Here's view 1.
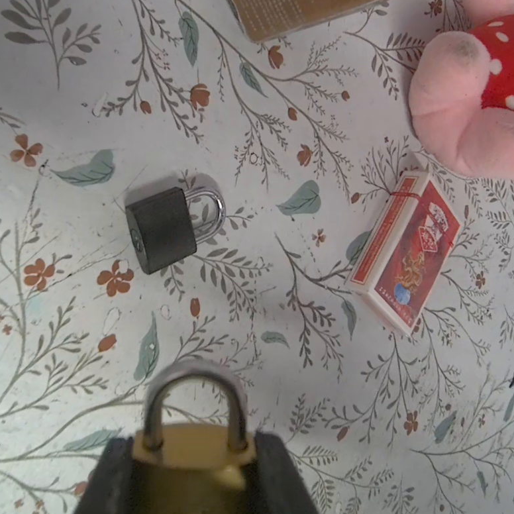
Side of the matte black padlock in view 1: left.
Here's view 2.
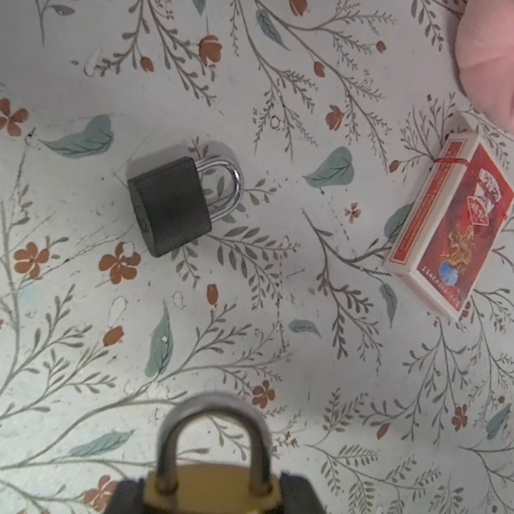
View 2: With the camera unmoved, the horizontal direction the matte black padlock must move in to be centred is right.
